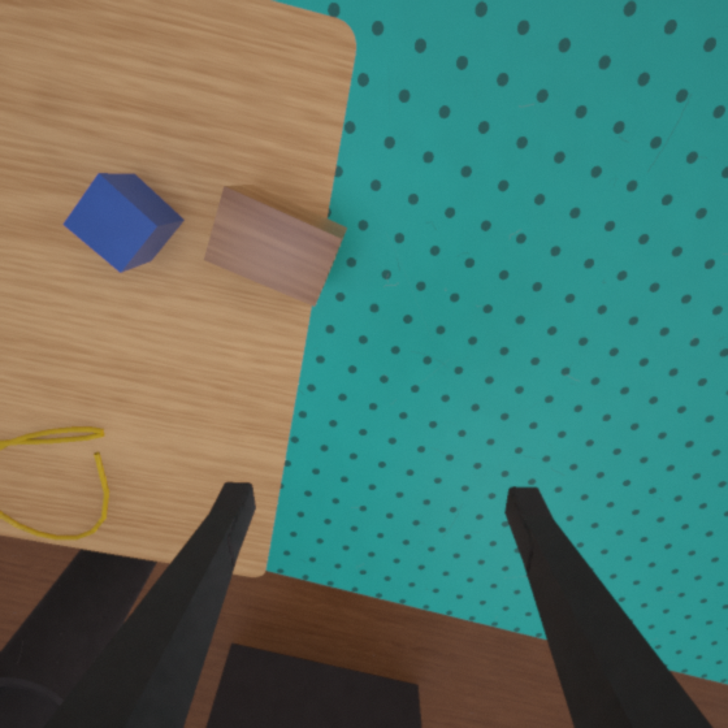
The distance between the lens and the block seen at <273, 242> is 186 mm.
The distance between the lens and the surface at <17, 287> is 243 mm.
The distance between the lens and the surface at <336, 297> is 243 mm.
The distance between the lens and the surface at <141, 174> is 218 mm.
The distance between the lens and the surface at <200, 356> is 259 mm.
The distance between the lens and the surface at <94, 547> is 328 mm.
